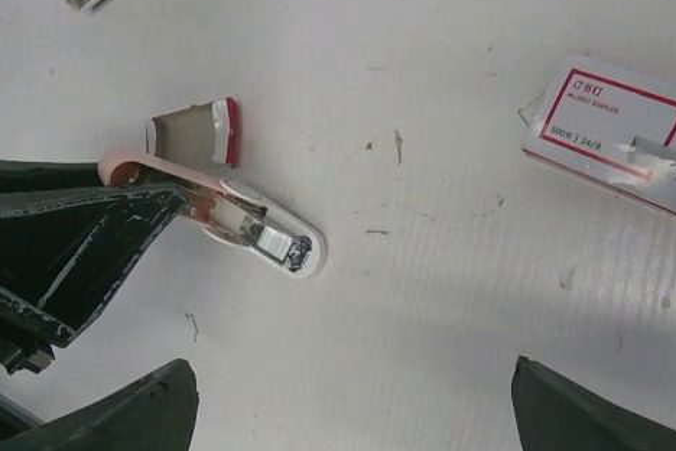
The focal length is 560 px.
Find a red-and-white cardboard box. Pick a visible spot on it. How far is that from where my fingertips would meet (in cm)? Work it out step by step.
Where the fingertips would meet: pixel (354, 372), depth ≈ 14.9 cm
Red-and-white cardboard box: pixel (655, 139), depth ≈ 19.1 cm
Ahead = object depth − fingertip depth = 19.1 − 14.9 = 4.2 cm
Right of the fingertips ≈ 10.2 cm
Down from the fingertips ≈ -7.5 cm
Distance = √(ahead² + right² + down²) = √(4.2² + 10.2² + (-7.5)²) = 13.3 cm
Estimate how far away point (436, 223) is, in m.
0.252
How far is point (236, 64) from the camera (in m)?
0.317
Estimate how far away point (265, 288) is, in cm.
31.0
